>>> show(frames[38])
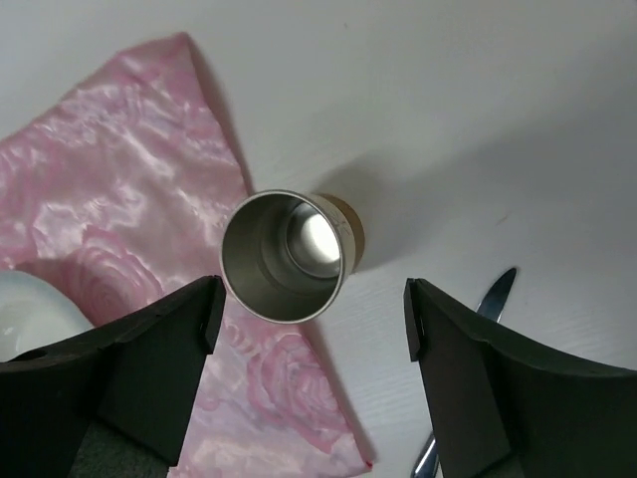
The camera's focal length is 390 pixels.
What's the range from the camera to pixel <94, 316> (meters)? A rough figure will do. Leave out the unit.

0.37

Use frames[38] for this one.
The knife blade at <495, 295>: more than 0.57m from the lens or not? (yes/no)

No.

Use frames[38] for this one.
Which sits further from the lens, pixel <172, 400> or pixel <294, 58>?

pixel <294, 58>

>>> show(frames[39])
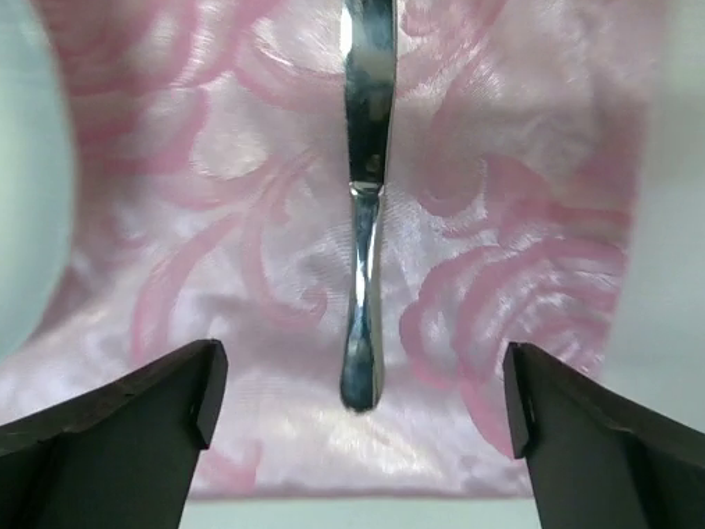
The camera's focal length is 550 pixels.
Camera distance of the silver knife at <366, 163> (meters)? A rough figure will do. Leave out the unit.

0.18

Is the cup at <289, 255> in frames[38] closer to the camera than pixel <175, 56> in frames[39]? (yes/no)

No.

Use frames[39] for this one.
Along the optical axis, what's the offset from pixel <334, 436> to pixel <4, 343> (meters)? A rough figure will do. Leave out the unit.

-0.05

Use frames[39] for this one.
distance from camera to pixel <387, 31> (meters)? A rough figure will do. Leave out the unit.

0.16

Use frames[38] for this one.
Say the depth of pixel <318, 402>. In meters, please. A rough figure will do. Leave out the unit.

0.31

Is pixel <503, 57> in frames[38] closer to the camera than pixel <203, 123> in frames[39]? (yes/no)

No.

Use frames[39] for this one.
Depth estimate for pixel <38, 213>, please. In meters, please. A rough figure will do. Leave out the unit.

0.16

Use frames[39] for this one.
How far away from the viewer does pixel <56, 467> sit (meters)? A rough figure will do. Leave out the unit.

0.08

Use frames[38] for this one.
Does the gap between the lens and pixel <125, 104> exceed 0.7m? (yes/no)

No.

